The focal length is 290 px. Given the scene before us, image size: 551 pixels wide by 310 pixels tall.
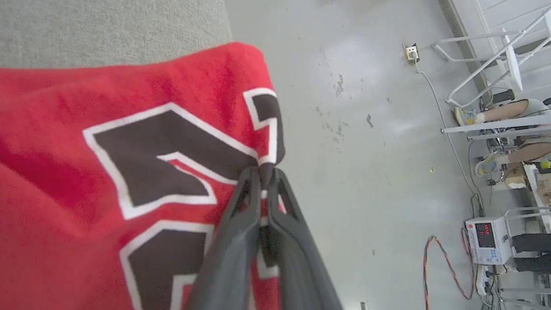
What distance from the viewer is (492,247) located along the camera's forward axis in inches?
73.20

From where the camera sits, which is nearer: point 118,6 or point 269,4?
point 118,6

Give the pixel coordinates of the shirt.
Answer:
(26, 183)

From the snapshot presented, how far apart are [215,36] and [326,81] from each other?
87.8cm

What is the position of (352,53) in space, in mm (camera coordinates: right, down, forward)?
(336, -448, 1272)

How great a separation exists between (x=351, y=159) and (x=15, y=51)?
1.06 metres

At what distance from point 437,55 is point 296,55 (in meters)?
1.72

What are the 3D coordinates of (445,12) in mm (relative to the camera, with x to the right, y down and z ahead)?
(1546, -1299, 2658)

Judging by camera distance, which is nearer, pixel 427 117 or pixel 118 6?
pixel 118 6

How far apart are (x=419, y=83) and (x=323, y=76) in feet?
3.44

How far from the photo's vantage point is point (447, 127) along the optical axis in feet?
6.65

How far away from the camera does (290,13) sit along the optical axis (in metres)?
1.01

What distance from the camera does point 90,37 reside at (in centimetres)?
16.5

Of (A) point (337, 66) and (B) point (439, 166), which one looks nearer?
(A) point (337, 66)

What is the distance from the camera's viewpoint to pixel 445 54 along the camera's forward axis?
2.34 metres

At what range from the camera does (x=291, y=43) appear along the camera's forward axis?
3.213 ft

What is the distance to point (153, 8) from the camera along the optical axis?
20.7cm

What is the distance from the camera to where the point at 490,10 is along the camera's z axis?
257.8 cm
